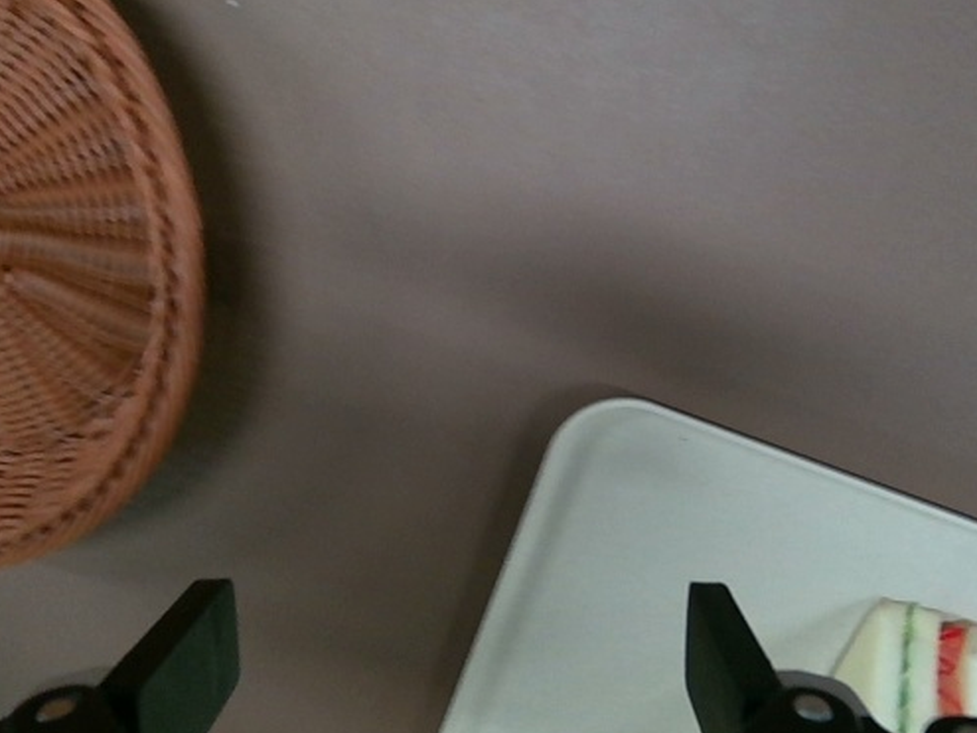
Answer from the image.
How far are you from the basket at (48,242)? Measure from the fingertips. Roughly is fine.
The basket is 27 centimetres away.
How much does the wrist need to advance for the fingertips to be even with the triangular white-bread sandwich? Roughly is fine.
14 centimetres along the approach axis.
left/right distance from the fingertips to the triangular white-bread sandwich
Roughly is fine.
That's 18 centimetres to the right.
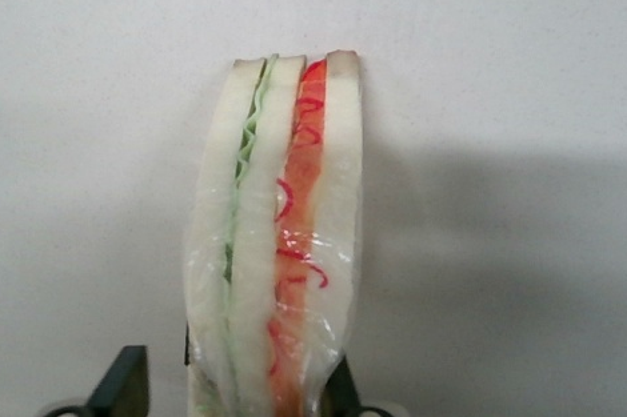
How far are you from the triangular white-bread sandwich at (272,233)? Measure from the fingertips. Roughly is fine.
The triangular white-bread sandwich at (272,233) is 5 centimetres away.
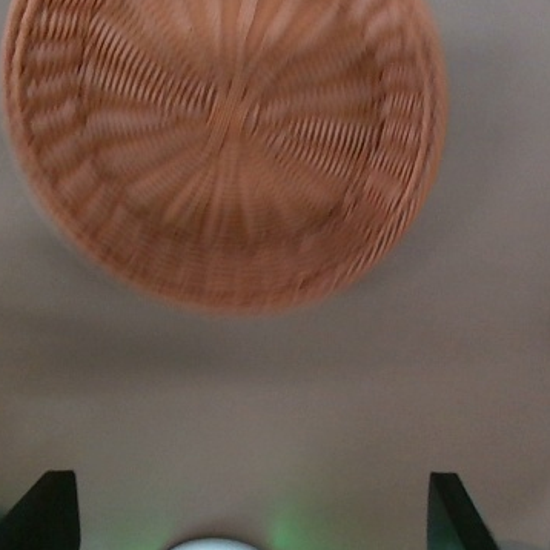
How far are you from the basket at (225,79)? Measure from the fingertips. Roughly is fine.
The basket is 33 centimetres away.
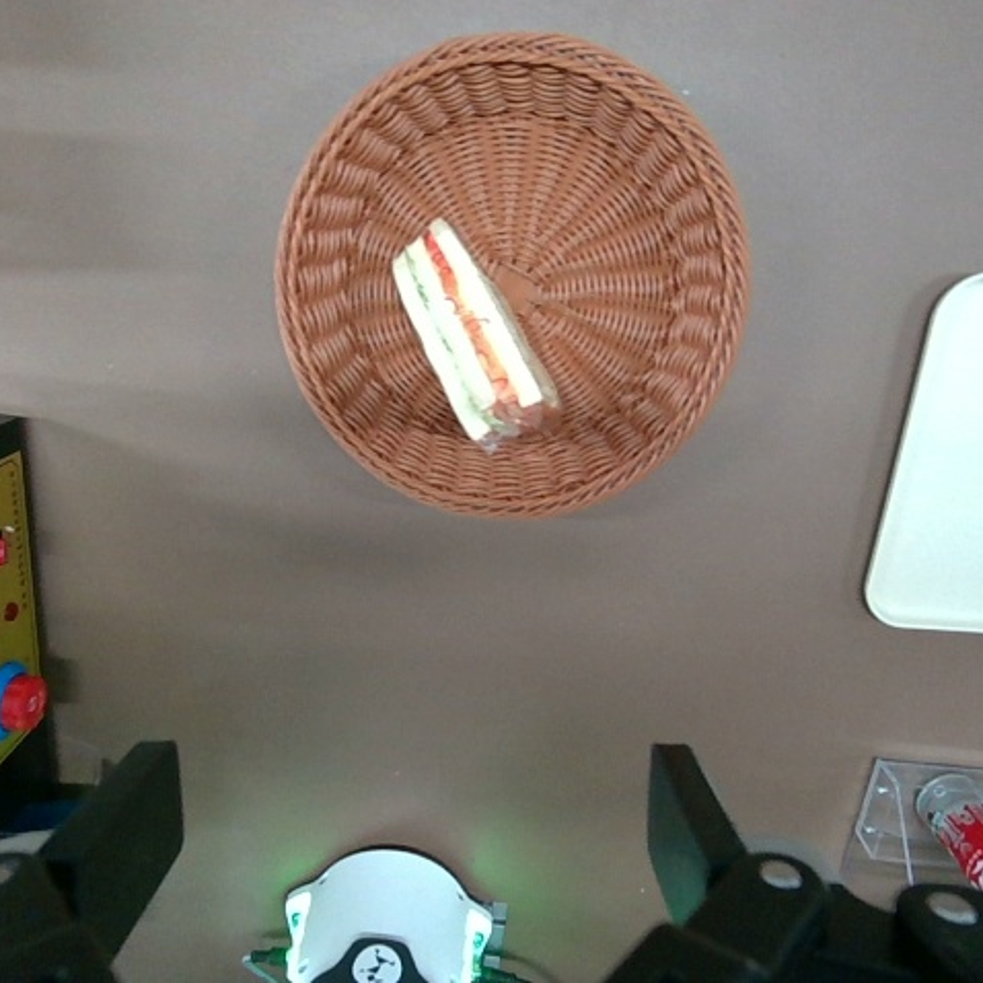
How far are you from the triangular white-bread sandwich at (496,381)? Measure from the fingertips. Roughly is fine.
The triangular white-bread sandwich at (496,381) is 31 centimetres away.
